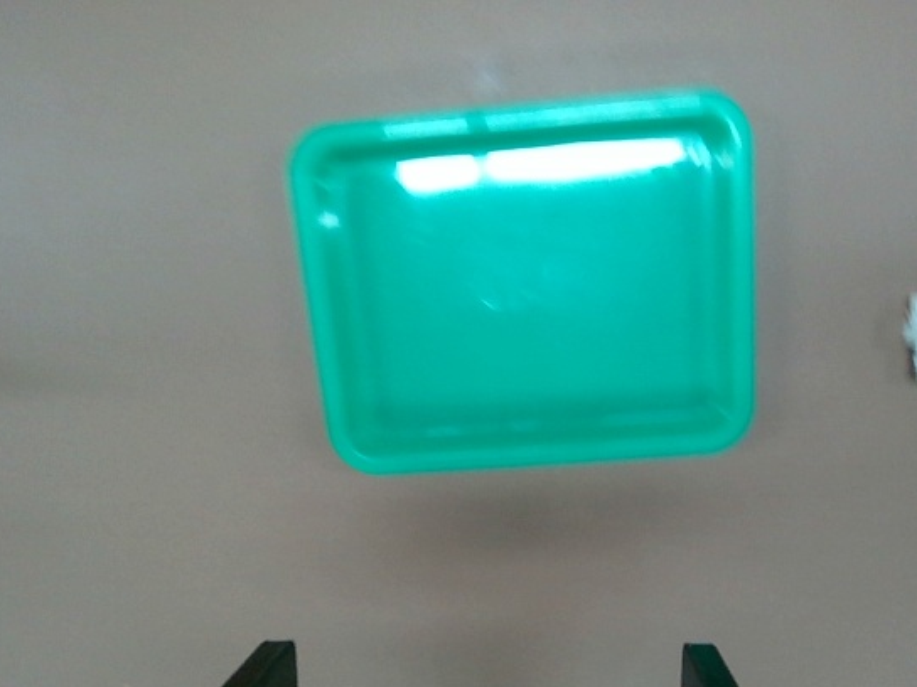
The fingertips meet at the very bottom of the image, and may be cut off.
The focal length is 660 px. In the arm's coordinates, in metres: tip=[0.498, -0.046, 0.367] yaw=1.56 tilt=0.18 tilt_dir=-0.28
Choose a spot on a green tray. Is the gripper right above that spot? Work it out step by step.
Green tray: pixel (530, 273)
Where the gripper would land: (542, 366)
Gap right in the image: about -0.008 m
Gap up in the image: about 0.074 m
Image right, in the arm's axes = (cos(yaw), sin(yaw)) = (cos(1.56), sin(1.56)) = (0.011, 1.000)
Image up, in the arm's axes = (-sin(yaw), cos(yaw)) = (-1.000, 0.011)
Move = gap right * image right + gap up * image up = -0.008 * (0.011, 1.000) + 0.074 * (-1.000, 0.011) = (-0.074, -0.007) m
New position = tip + move = (0.498, -0.046) + (-0.074, -0.007) = (0.424, -0.053) m
Distance to move = sqrt((-0.074)^2 + (-0.007)^2) = 0.074 m
Lined up (within 0.02 m)? 0.074 >= 0.02, so no
